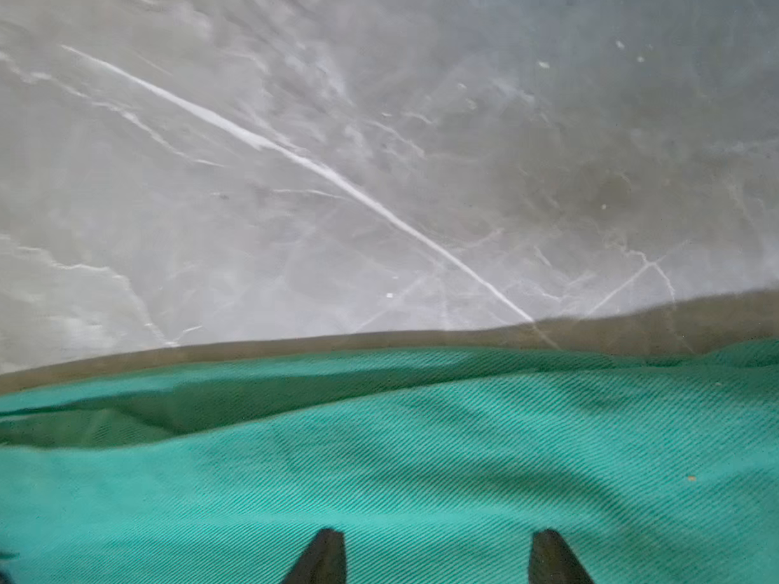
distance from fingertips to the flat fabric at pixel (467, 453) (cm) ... 8
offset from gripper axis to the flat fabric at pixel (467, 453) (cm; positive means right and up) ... (2, -4)
